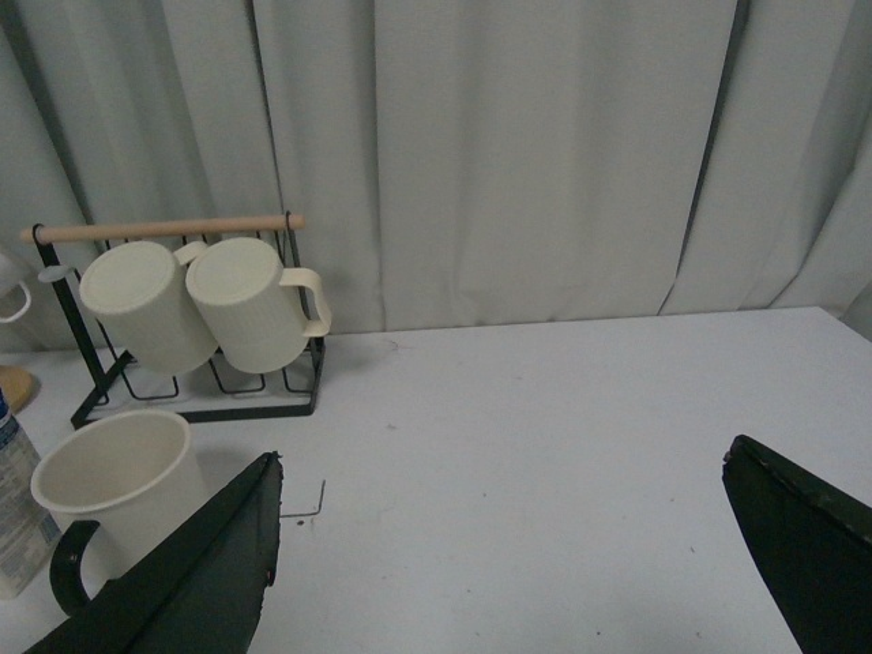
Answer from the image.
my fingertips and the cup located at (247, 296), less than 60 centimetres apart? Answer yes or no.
Yes

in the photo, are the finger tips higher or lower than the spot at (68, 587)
Higher

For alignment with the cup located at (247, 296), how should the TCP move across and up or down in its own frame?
15.5 centimetres to the left and 11.5 centimetres down

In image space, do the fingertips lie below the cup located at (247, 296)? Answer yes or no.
Yes

